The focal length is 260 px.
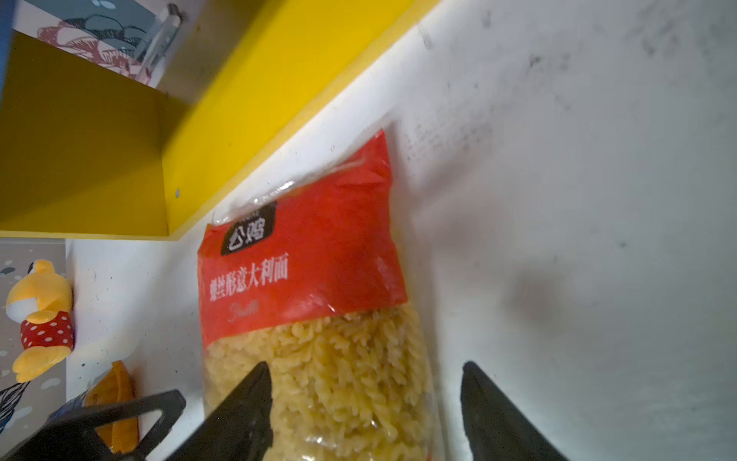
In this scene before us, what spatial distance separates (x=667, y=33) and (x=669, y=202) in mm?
59

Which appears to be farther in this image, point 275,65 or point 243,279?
point 275,65

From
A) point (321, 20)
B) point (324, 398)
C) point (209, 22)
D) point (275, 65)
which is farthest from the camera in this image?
point (209, 22)

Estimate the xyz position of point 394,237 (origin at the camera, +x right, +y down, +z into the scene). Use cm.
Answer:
(1.6, 0.6, 15.1)

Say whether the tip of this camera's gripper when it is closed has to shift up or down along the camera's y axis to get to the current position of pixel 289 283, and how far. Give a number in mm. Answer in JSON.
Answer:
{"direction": "up", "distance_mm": 22}

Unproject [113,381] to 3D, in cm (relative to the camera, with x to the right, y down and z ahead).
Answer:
(-31.7, 18.1, 32.3)

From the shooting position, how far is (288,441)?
0.12 m

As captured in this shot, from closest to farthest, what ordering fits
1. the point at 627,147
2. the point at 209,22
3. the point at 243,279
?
the point at 627,147
the point at 243,279
the point at 209,22

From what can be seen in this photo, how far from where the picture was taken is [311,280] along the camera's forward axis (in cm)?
13.4

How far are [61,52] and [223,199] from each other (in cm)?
23.2

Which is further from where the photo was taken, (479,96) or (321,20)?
(321,20)

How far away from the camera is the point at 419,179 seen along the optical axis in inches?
5.68

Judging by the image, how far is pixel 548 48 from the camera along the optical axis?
0.378 ft

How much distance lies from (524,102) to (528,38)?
0.093 feet

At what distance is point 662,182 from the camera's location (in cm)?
9.3

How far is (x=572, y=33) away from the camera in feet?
0.36

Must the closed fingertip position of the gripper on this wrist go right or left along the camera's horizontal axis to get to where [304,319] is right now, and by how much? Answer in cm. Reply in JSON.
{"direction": "left", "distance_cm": 3.1}

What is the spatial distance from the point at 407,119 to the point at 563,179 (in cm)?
8.3

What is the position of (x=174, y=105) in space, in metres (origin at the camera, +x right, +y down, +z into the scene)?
(-0.228, -0.134, 0.305)

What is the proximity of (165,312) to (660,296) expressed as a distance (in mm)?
414

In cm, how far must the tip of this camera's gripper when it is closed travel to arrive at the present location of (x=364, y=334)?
3.0

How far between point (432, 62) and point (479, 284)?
115mm

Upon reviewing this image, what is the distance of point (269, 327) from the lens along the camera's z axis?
14.1 centimetres

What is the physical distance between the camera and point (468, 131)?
132 mm

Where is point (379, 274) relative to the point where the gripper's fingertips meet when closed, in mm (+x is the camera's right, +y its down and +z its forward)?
(7, -28, 35)

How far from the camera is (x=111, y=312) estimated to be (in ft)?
1.38

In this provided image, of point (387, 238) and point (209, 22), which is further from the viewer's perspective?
point (209, 22)
